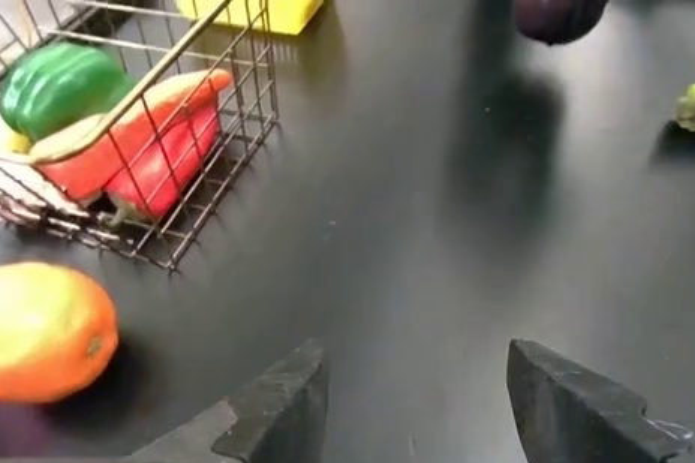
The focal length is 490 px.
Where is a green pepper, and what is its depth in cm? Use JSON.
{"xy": [66, 83], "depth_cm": 31.7}
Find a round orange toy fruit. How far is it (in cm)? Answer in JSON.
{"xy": [27, 322], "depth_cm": 22.2}
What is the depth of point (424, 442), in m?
0.243
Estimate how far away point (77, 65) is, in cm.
32.3
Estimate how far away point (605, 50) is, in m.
0.420
